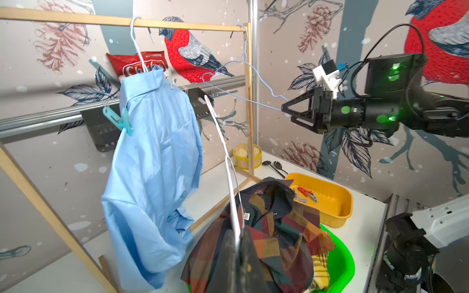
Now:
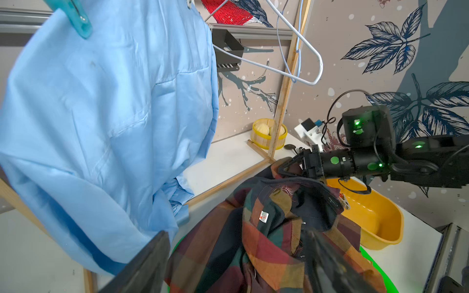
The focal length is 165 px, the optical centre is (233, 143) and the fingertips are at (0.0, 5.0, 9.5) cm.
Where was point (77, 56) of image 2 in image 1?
[130, 146]
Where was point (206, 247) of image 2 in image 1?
[211, 247]
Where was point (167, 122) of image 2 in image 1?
[168, 167]
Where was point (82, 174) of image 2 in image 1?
[137, 205]
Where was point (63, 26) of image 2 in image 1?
[125, 135]
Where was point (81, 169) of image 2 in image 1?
[137, 202]
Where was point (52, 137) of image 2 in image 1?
[126, 187]
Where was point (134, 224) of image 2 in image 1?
[161, 236]
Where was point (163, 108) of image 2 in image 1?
[165, 158]
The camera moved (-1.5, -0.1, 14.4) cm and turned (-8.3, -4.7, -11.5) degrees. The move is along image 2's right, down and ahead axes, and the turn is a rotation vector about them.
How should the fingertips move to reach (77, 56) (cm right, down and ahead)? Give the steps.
Match in image 1: (130, 146)
Lens distortion: small
Without the rotation = (130, 146) rotated by (8.3, 4.7, 11.5) degrees = (150, 104)
Parallax in x = 150 − 77 = 73 px
Pixels from centre = 150 − 233 = -83 px
Depth = (focal length × move right − pixels from centre × move ahead) / parallax = (165 × (-1.5) − (-83) × 14.4) / 73 = (-247.5 − (-1195.2)) / 73 = 947.7 / 73 = 13.0 cm
Right of the camera ≈ -12.3 cm
Down from the camera ≈ -6.4 cm
From the fingertips = (right, down, depth) − fingertips = (-12.3, -6.4, 13.0) − (0.0, 5.0, 9.5) = (-12.3, -11.4, 3.5) cm
Is that point where the fingertips would close? no
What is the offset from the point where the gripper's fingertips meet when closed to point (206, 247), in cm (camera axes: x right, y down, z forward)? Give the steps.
Match in image 1: (211, 247)
Lens distortion: small
Without the rotation = (211, 247) rotated by (8.3, 4.7, 11.5) degrees = (209, 211)
Parallax in y = 211 − 247 = -36 px
Pixels from centre = 211 − 143 = 68 px
Depth = (focal length × move down − pixels from centre × move ahead) / parallax = (165 × (-0.1) − 68 × 14.4) / (-36) = (-16.5 − 979.2) / (-36) = -995.7 / (-36) = 27.7 cm
Right of the camera ≈ -4.6 cm
Down from the camera ≈ 16.4 cm
From the fingertips = (right, down, depth) − fingertips = (-4.6, 16.4, 27.7) − (0.0, 5.0, 9.5) = (-4.6, 11.4, 18.2) cm
Is that point where the fingertips would close? no
